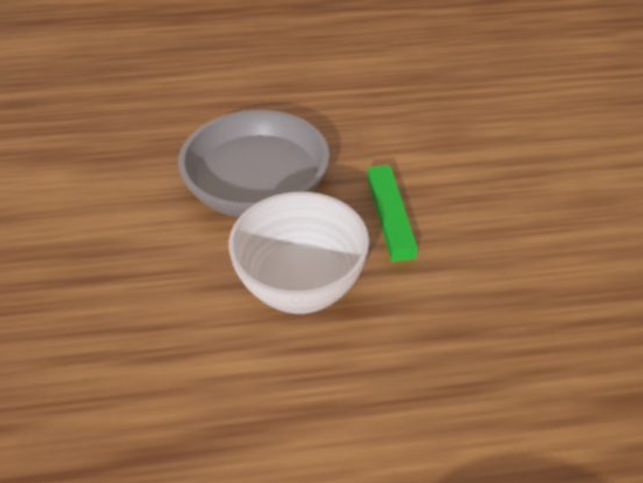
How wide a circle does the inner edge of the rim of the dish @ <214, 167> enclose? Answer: 7.6 cm.
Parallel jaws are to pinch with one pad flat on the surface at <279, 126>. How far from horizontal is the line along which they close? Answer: 23 deg.
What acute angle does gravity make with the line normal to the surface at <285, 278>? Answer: 0 deg.
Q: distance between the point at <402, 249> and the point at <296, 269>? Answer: 5.3 cm.
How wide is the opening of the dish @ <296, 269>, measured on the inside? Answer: 6.0 cm.
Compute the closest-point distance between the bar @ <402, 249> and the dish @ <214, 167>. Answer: 2.2 cm.
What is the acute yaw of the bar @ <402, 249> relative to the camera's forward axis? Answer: 8 deg.
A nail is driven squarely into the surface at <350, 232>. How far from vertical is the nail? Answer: 74 deg.
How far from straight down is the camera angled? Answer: 43 deg.
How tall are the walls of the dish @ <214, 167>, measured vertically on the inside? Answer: 1.2 cm.
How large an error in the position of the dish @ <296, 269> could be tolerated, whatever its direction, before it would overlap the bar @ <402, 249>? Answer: 1.8 cm.
